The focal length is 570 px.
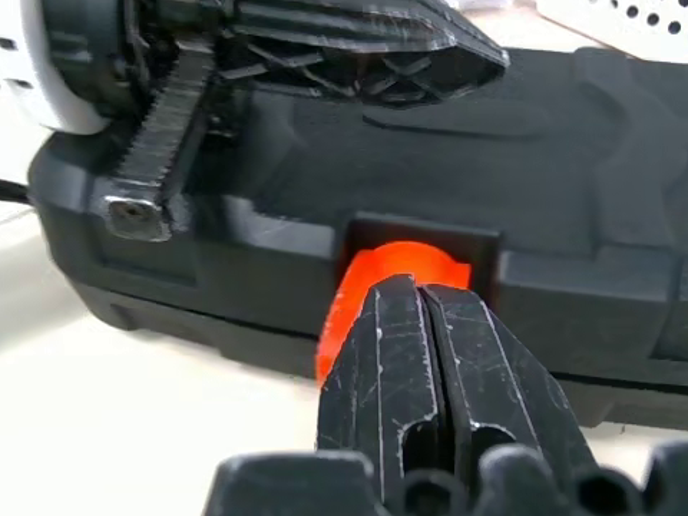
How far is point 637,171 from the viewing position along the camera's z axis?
0.149 metres

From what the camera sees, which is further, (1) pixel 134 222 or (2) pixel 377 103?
(2) pixel 377 103

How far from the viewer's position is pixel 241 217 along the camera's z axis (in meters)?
0.142

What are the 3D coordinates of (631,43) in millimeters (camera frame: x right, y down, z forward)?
(181, -135, 350)

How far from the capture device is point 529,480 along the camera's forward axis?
0.051m

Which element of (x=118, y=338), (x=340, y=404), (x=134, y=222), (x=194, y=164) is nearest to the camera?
(x=340, y=404)

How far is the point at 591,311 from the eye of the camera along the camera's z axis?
126mm

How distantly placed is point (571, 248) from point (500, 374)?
0.239ft

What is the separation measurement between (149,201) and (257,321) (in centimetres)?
5.3

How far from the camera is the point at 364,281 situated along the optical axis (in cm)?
13.2

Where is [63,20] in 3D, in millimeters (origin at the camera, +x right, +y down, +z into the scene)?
(-59, -50, 126)

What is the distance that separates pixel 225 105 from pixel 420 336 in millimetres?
109

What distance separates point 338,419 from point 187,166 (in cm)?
8.5

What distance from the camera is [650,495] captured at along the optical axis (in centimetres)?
5.1

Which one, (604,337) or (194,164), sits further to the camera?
(194,164)

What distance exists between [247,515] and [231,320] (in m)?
0.117

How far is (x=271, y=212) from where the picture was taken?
0.141m

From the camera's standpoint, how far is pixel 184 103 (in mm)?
135

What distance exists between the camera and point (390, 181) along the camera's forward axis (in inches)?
5.82

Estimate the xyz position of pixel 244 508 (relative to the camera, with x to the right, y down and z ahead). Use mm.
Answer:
(-9, 22, 49)

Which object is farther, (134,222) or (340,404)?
(134,222)

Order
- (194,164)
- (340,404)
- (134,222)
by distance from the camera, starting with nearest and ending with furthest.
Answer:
(340,404)
(134,222)
(194,164)

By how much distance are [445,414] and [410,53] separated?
0.104m
